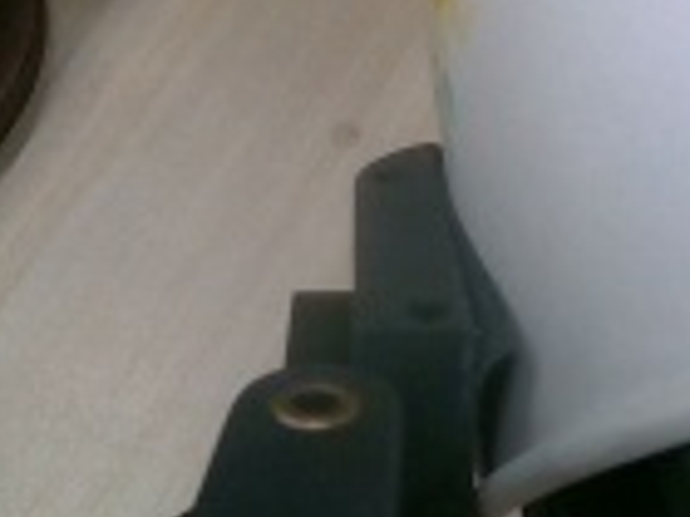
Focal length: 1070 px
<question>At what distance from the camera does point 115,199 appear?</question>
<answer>About 8 inches.</answer>
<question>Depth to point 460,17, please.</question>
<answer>About 3 inches.</answer>
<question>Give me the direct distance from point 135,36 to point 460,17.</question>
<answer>About 6 inches.</answer>
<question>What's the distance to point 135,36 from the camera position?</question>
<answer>About 9 inches.</answer>
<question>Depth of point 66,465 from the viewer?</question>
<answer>About 7 inches.</answer>
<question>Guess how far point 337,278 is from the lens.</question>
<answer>About 8 inches.</answer>
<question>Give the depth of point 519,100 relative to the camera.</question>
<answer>About 3 inches.</answer>
